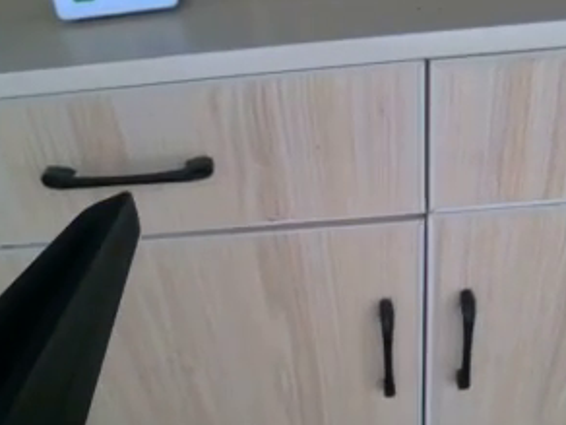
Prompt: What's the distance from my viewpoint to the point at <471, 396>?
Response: Somewhere near 23.7 inches.

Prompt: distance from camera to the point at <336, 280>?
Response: I'd estimate 19.6 inches.

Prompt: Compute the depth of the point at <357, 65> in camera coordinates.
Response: The camera is 14.9 inches from the point at <357, 65>.

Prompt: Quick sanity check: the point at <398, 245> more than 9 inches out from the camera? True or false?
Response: True

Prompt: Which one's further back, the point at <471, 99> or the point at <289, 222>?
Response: The point at <289, 222> sits farther back.

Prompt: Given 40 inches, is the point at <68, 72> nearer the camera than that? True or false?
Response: True

